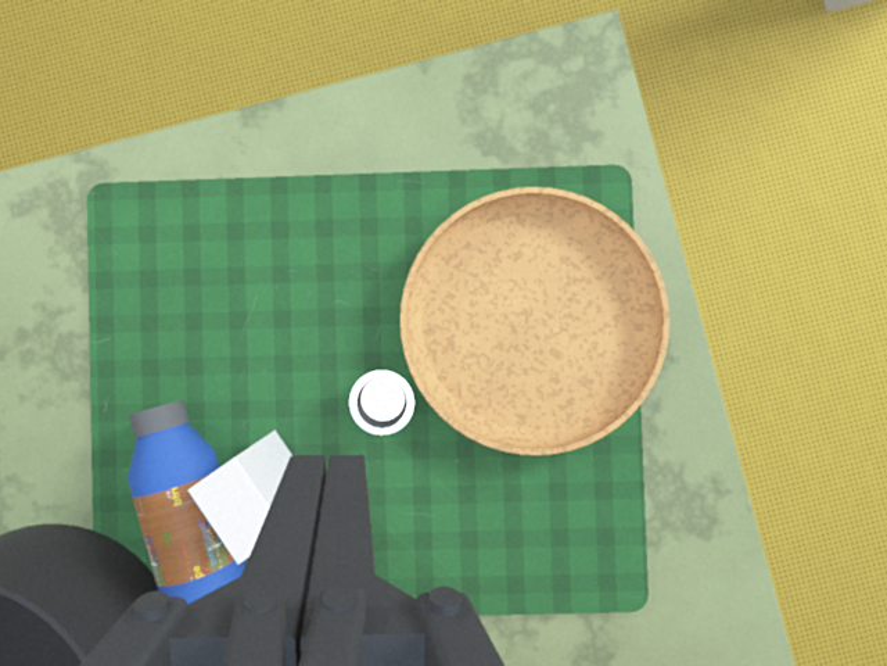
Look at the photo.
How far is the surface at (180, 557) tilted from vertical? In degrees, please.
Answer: 88
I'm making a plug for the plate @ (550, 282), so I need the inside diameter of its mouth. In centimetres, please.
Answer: 15
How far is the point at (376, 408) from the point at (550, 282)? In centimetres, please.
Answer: 13
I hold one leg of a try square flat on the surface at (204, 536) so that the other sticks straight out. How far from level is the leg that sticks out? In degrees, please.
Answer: 53
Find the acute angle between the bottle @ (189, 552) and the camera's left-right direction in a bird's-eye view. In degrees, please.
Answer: 74
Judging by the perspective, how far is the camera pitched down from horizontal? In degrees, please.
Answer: 86
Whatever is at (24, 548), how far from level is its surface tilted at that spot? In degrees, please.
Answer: 89
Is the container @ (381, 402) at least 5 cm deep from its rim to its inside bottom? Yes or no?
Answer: no
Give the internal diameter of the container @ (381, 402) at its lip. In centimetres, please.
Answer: 3
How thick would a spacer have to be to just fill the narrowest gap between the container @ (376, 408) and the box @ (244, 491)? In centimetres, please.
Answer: 5
